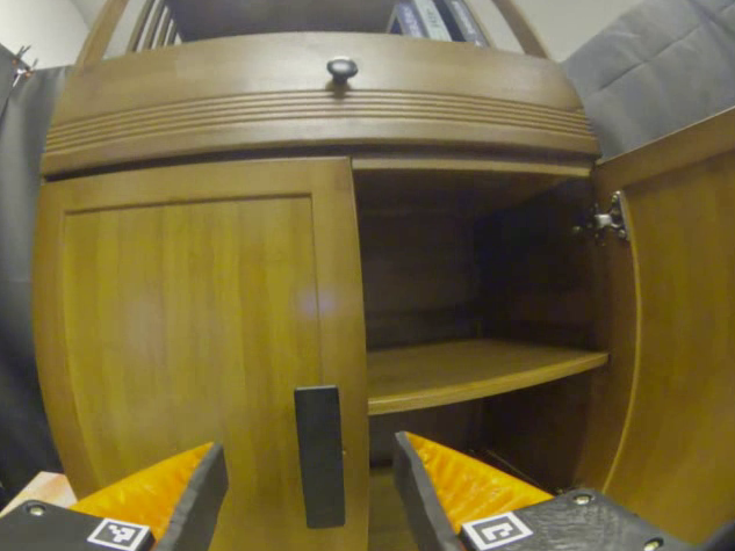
whether the cabinet at (307, 220) is farther from the viewer than the surface at (433, 171)
Write 1 for yes and 0 for no.
=> 0
Tell me how far it is between the round knob at (341, 69) and the cabinet at (307, 220).
=> 17.1 cm
Please tell me the depth of the surface at (213, 298) as seen from the camera.
=> 27.3 cm
Estimate depth: the round knob at (341, 69).
=> 29.7 cm
The surface at (159, 311) is it farther from camera than the surface at (27, 256)? Write 1 for yes and 0 for no.
=> 0
What is the true 3D distance from the surface at (125, 218) to the surface at (48, 189)?
=> 9.9 cm
Can you tell how far the surface at (393, 513) is from the camera?
=> 46.4 cm
